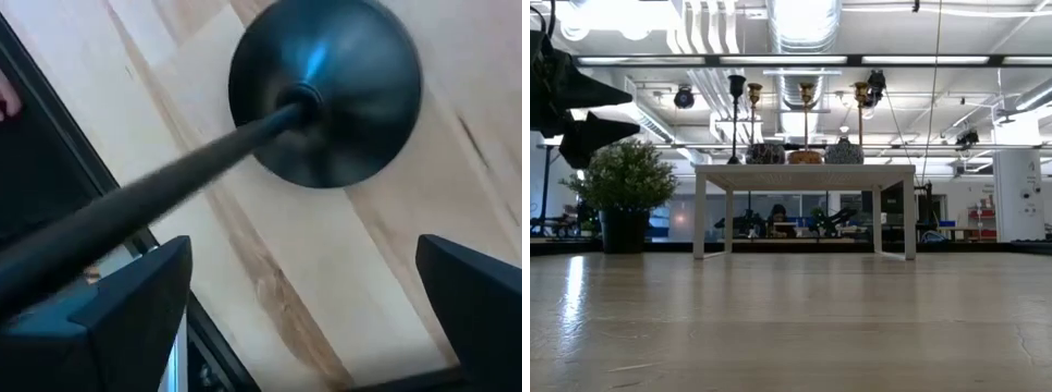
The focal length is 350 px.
Say whether the black candle stick holder at <322, 93> sits closer to the lens than the point at <269, 263> does.
1) No 2) Yes
2
Work out how far the point at <367, 196> is from the camera's viewpoint.
1) 8.8 cm 2) 3.6 cm 3) 13.7 cm 4) 5.6 cm
3
Measure how far the point at <269, 263> and the black candle stick holder at <322, 93> are from each other.
1) 17.7 cm 2) 8.3 cm
2
